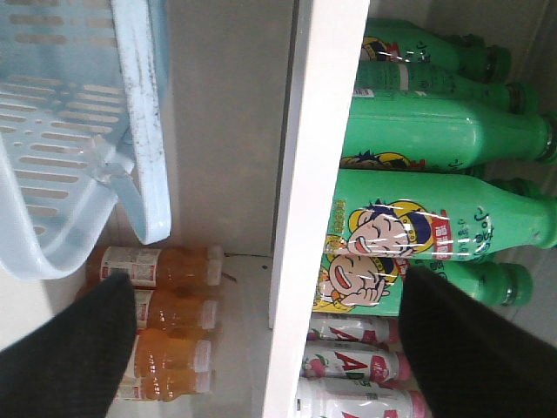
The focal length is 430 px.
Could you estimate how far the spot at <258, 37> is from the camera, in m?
Somewhere near 0.561 meters.
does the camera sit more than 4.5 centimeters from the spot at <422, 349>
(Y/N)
Y
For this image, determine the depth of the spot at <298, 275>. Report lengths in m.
Close to 0.281 meters.
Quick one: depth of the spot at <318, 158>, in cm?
23.8 centimeters, roughly.
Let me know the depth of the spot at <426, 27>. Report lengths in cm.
Around 53.8 centimeters.
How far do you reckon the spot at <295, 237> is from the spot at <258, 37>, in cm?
Estimated: 37.6 centimeters.
